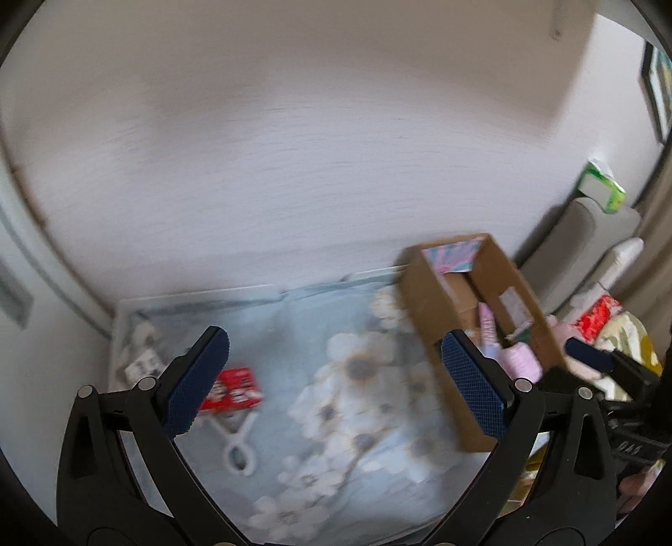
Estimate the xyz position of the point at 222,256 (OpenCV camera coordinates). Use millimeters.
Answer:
(-145, -20, 311)

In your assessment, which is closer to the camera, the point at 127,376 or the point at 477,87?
the point at 477,87

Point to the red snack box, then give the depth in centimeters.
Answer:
(231, 389), 27.4 centimeters

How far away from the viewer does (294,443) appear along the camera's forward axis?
258 millimetres

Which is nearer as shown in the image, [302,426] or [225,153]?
[225,153]

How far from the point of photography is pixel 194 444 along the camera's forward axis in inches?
9.04

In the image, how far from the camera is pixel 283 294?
385 mm

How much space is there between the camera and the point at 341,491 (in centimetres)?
22.3

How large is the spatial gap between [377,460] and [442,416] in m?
0.110

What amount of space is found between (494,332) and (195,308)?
45.7 cm

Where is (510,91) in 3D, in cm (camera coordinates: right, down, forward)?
(19.4, -20.0, 18.1)

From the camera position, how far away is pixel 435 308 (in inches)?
13.03

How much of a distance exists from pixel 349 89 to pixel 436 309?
28.5 centimetres

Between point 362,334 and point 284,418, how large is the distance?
0.161m

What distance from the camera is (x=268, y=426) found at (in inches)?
10.55

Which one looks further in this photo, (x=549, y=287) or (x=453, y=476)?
(x=549, y=287)

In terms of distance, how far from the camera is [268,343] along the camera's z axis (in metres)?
0.337

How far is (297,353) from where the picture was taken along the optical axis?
335mm
